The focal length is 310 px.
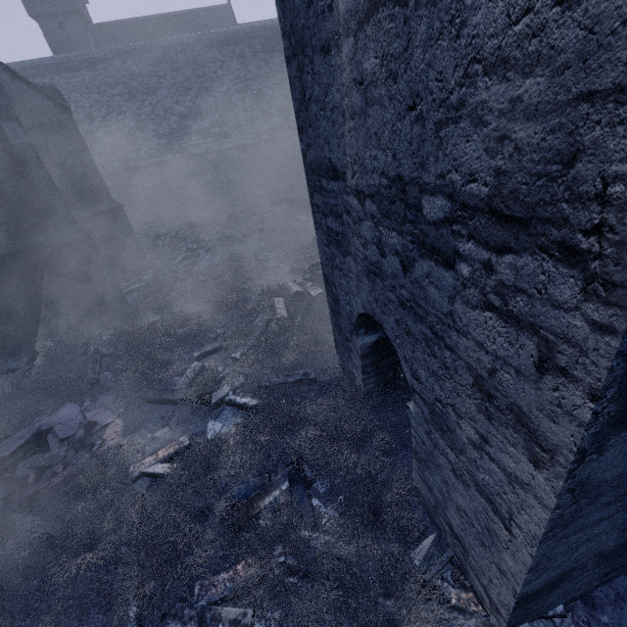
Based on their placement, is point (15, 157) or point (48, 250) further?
point (48, 250)

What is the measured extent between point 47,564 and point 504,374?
186 inches

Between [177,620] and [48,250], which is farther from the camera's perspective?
[48,250]

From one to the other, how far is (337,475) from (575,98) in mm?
3564

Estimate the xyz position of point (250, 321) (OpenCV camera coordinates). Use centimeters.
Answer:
(-135, 18, 669)

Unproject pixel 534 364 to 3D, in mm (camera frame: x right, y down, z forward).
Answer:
(894, 208, 1269)

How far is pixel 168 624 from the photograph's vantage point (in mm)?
2725

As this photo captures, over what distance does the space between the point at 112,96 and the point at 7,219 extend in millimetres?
16856

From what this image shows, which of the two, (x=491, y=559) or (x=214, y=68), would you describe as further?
(x=214, y=68)

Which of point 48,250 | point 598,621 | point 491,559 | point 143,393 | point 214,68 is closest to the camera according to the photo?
point 491,559

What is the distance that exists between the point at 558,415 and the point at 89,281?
822 cm

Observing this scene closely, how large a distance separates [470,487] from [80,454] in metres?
5.07

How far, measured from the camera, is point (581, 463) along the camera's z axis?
1.27 meters

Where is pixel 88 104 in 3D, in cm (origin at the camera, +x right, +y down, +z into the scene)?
(-1285, -1196, 1792)

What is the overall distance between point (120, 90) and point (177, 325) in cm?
1937

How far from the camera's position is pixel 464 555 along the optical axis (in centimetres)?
254

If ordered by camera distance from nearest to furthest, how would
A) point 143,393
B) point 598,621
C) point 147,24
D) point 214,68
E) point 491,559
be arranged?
point 491,559, point 598,621, point 143,393, point 214,68, point 147,24

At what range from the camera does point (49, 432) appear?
4.79 metres

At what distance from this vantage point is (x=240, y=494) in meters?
3.58

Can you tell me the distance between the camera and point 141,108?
18000mm

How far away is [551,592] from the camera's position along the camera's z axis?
2141mm

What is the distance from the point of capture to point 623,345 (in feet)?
3.11

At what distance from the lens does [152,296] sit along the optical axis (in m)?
8.13
